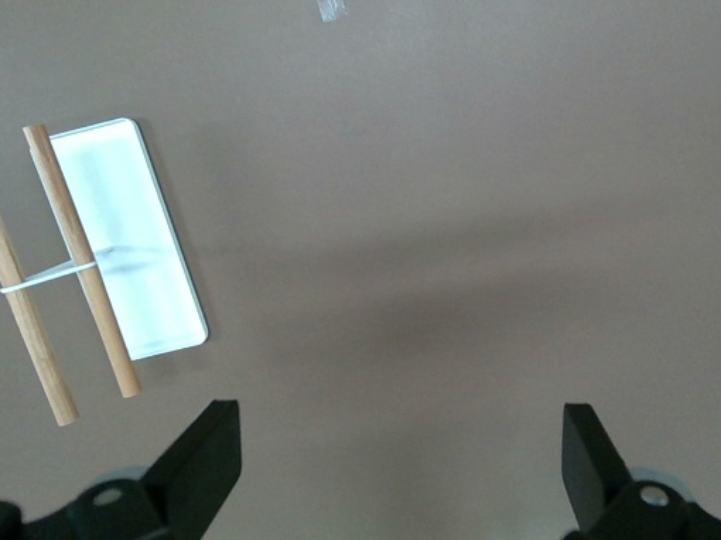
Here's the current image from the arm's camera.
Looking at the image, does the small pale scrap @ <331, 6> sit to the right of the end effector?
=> no
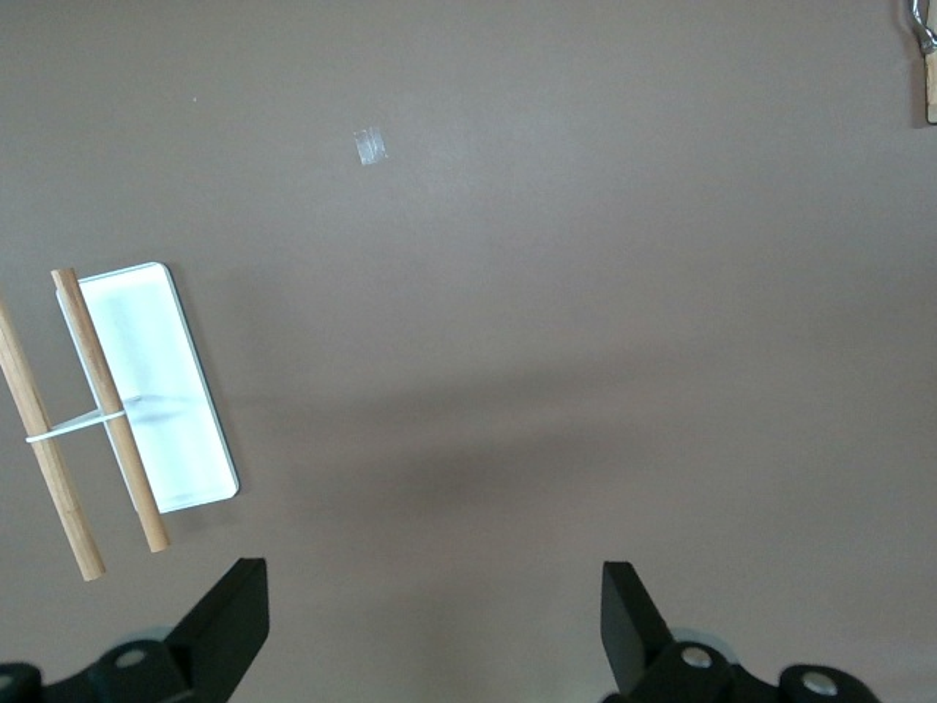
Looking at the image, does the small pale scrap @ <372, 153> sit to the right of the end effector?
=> no
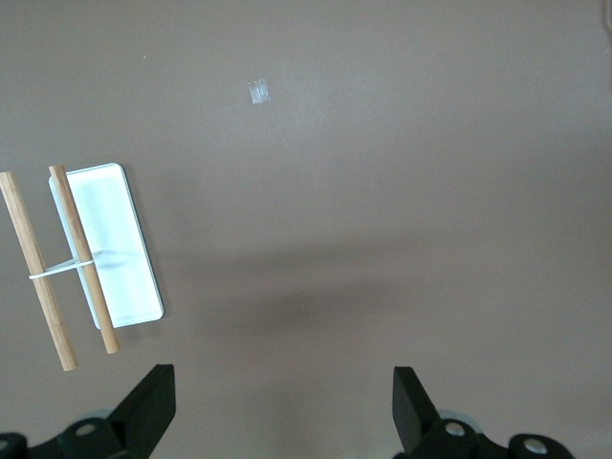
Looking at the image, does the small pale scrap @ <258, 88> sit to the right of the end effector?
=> no
